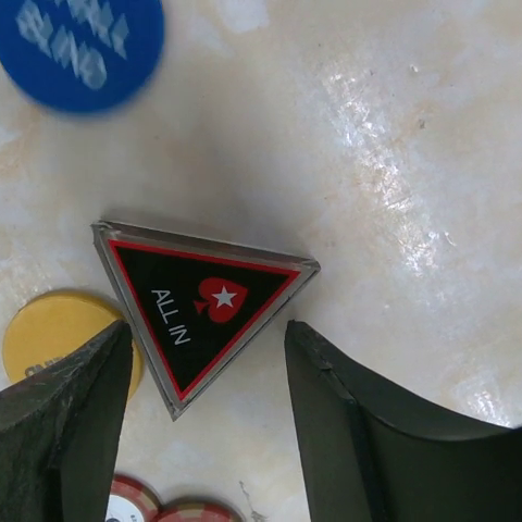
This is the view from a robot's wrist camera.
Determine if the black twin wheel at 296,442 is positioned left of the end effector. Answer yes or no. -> Not in this picture.
